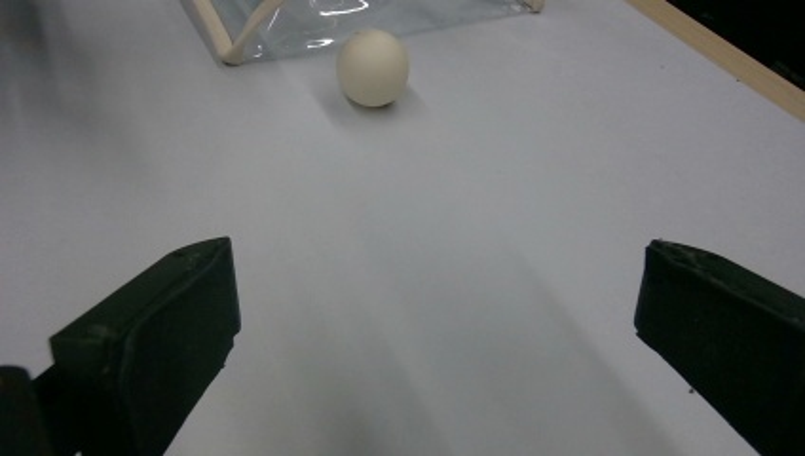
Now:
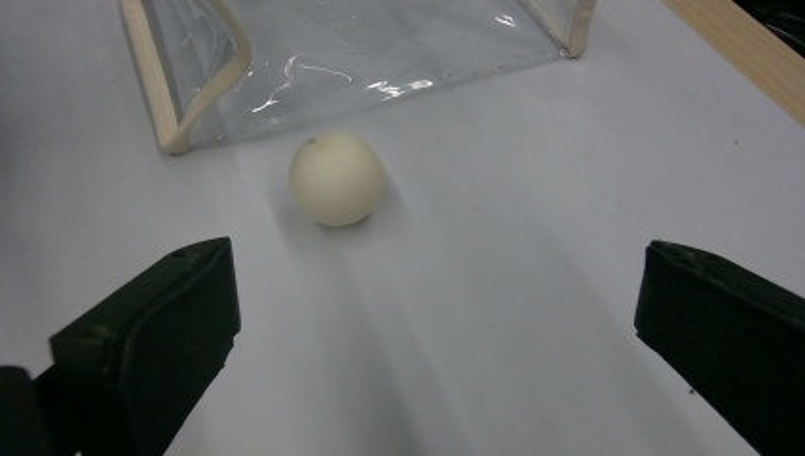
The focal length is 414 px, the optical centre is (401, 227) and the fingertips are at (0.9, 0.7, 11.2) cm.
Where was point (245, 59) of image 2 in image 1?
out of view
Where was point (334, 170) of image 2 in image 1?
[376, 51]
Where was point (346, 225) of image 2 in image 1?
[378, 106]
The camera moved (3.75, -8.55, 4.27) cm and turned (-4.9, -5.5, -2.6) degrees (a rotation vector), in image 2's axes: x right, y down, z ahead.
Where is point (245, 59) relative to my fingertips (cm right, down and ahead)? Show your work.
Same point in image 1: out of view, so can't triangulate
Depth ≈ 17.0 cm
Right of the camera = (x - centre x) · depth / focal length = (245 - 401) · 17.0 / 414 = -6.4 cm
Down from the camera = (y - centre y) · depth / focal length = (59 - 227) · 17.0 / 414 = -6.9 cm
From the fingertips = (right, down, depth) - fingertips = (-6.4, -6.9, 17.0) - (0.9, 0.7, 11.2) = (-7.3, -7.6, 5.8) cm
Between the fingers? no
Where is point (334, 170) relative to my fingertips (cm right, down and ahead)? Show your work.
Same point in image 1: (376, 51)
Lens distortion: small
With the camera's turn undone = (376, 51) rotated by (4.9, 5.5, 2.6) degrees = (425, 7)
Shift in y = 7 - 170 = -163 px
Pixels from centre = 7 - 227 = -220 px
Depth = (focal length · move down - pixels from centre · move ahead) / shift = (414 · (-8.55) - (-220) · 4.27) / (-163) = (-3539.7 - (-939.4)) / (-163) = -2600.3 / (-163) = 16.0 cm
Right of the camera = (x - centre x) · depth / focal length = (334 - 401) · 16.0 / 414 = -2.6 cm
Down from the camera = (y - centre y) · depth / focal length = (170 - 227) · 16.0 / 414 = -2.2 cm
From the fingertips = (right, down, depth) - fingertips = (-2.6, -2.2, 16.0) - (0.9, 0.7, 11.2) = (-3.5, -2.9, 4.8) cm
Between the fingers? no
